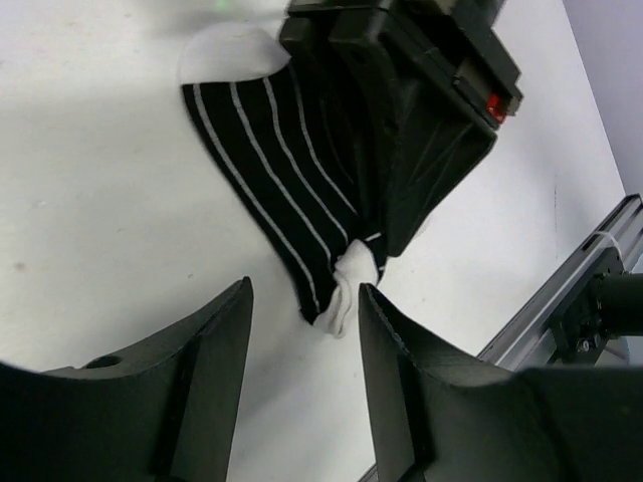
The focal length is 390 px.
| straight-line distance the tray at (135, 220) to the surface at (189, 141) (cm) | Can't see any tray |
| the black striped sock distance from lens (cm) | 21 |
